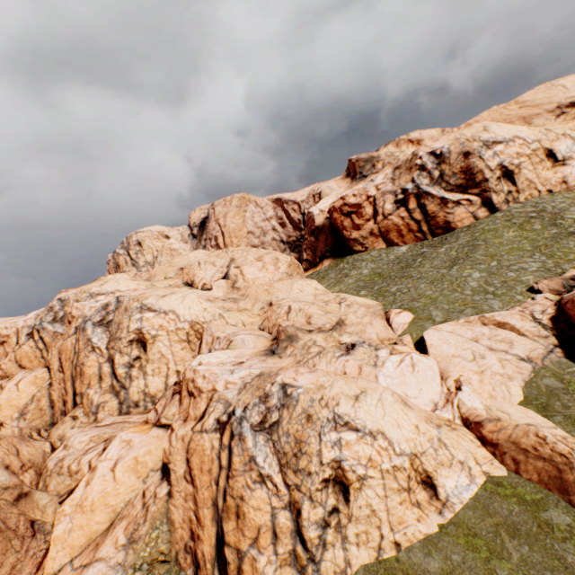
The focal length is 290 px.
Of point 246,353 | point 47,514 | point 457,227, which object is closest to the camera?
point 47,514

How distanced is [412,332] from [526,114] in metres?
55.8

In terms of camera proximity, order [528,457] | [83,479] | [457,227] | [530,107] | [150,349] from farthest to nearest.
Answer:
[530,107] → [457,227] → [150,349] → [83,479] → [528,457]

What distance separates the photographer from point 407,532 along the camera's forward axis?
12.9m

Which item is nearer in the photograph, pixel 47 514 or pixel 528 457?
pixel 528 457

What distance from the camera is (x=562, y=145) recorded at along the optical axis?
44406 millimetres

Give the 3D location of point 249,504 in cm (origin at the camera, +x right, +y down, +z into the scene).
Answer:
(-179, 1019, 1351)

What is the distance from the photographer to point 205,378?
1919 cm

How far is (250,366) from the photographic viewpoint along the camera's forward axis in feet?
73.9

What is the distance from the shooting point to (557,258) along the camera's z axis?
29031 millimetres

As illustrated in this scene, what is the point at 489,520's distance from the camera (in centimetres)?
1247

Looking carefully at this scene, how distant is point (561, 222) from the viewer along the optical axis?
3394cm

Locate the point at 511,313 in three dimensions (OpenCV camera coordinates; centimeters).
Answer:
(1768, 202, 2267)

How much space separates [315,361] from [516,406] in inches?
487

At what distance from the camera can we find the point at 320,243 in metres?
61.1

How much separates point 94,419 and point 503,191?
59.6 meters

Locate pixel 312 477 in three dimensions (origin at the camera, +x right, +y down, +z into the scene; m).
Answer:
(1.12, 8.65, 13.09)

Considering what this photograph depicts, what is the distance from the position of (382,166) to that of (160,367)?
58215 millimetres

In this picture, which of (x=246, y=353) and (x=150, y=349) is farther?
(x=150, y=349)

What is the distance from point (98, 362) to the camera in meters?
31.3

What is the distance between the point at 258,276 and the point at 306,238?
21182mm

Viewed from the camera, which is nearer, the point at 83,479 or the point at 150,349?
the point at 83,479

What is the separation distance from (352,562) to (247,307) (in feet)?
101
